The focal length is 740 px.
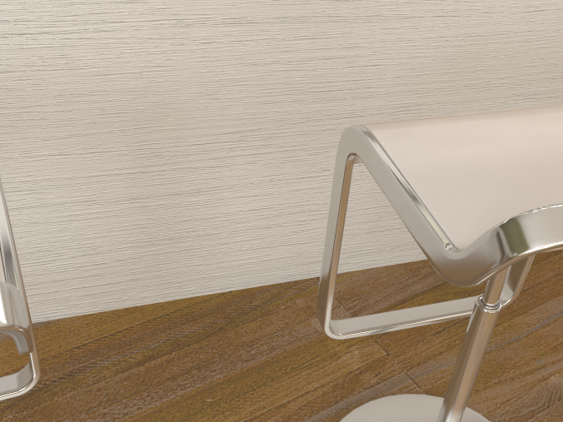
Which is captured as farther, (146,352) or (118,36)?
(146,352)

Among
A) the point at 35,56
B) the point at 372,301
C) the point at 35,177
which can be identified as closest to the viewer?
the point at 35,56

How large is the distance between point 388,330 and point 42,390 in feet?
2.41

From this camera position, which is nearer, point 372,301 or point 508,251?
point 508,251

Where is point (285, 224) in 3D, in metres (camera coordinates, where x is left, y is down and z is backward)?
(-0.01, 0.03, -1.72)

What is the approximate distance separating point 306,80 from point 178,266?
20.7 inches

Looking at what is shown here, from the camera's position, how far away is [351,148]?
1.04m

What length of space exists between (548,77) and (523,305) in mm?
558

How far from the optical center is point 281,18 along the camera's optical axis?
141 cm

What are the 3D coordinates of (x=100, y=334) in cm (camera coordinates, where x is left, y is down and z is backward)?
(41, 28, -166)

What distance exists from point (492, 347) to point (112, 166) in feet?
3.12

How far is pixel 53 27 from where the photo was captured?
4.25ft

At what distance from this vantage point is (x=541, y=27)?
1.60m

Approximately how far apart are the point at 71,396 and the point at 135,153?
52 centimetres

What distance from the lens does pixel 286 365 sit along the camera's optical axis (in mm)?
1621

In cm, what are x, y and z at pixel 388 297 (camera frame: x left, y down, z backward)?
(-27, 22, -182)

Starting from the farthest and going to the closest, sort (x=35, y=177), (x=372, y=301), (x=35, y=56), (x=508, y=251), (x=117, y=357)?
1. (x=372, y=301)
2. (x=117, y=357)
3. (x=35, y=177)
4. (x=35, y=56)
5. (x=508, y=251)

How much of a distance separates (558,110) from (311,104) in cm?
58

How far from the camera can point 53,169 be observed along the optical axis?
1459mm

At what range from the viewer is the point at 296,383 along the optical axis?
5.19 ft

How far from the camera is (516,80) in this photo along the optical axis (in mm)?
1671

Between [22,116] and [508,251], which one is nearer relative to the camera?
[508,251]

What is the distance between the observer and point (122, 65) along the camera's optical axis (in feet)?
4.51
